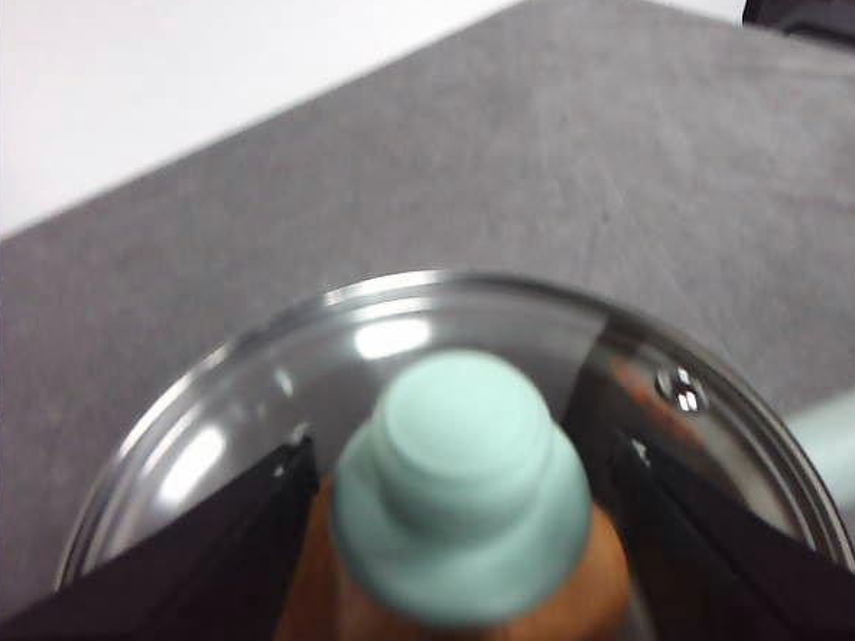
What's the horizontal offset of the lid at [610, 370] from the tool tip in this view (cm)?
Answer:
right 4.1 cm
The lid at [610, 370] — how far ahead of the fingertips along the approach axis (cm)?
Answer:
6.5 cm
